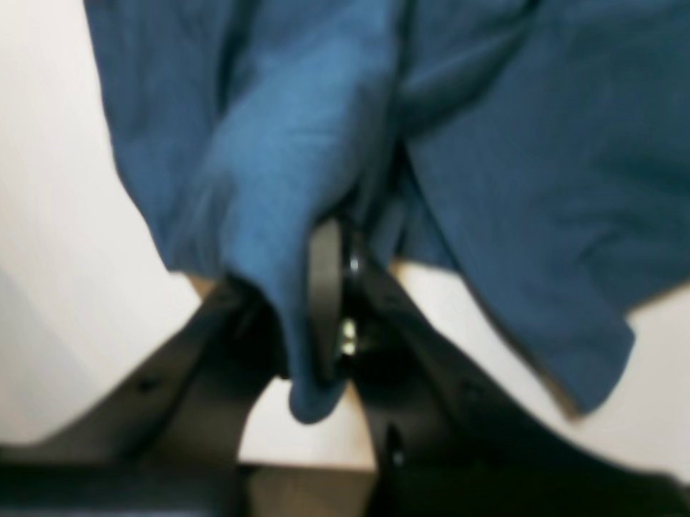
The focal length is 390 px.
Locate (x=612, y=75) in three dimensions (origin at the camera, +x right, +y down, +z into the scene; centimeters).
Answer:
(11.9, -8.2, 18.5)

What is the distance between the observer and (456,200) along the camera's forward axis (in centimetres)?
19.3

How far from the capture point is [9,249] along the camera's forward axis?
10.57 inches

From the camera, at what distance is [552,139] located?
0.19m

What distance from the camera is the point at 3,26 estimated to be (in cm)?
25.8

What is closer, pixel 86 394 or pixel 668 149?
pixel 668 149

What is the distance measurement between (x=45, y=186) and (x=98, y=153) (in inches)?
2.00

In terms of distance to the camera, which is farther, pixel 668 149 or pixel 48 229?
pixel 48 229

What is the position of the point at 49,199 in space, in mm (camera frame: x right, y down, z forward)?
(-209, -42, 259)

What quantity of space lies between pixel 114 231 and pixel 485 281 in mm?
233

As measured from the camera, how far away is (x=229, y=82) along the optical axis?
0.21 metres

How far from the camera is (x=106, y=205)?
0.25m

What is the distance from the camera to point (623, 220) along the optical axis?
7.46 inches

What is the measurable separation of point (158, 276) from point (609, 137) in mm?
259

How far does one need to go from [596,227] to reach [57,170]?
0.33 meters

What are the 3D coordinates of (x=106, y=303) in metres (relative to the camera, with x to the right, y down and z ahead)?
(-0.166, 0.031, 0.257)

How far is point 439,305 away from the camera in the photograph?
217 mm

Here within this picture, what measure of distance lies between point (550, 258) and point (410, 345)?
0.480 ft

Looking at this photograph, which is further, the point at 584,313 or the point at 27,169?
the point at 27,169

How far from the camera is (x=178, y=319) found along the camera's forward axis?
0.25 meters

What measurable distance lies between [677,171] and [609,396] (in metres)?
0.11
